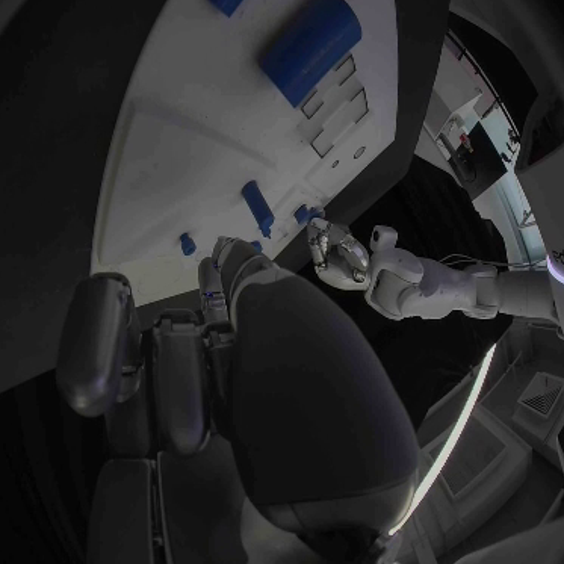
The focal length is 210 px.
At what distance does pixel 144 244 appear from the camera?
0.141 meters

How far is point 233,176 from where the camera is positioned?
0.523ft

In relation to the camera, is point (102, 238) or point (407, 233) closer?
point (102, 238)

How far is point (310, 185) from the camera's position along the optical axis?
0.285 meters

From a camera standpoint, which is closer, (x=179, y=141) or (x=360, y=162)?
(x=179, y=141)

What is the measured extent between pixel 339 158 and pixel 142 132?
246 millimetres

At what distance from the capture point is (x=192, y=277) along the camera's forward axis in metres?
0.280

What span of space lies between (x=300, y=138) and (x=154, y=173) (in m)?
0.141

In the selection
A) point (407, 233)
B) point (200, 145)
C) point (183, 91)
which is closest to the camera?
point (183, 91)

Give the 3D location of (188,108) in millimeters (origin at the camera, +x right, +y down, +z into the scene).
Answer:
(-52, -84, 97)

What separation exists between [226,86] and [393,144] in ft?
1.270

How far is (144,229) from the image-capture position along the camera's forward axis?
0.130 metres

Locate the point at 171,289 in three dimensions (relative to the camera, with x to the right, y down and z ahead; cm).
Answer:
(-15.7, 0.6, 26.4)

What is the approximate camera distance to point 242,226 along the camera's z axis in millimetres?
238

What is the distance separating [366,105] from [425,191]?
160.0 cm

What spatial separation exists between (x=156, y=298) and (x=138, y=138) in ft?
0.698

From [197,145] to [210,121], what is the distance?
0.055 ft

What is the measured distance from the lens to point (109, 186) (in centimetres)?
9.1

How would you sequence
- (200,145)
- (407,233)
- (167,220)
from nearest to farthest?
(200,145)
(167,220)
(407,233)

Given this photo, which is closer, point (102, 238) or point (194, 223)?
point (102, 238)

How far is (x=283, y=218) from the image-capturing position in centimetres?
32.4

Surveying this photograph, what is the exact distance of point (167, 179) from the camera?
11.5 cm

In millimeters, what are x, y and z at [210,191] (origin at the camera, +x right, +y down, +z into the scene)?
(-57, -61, 155)
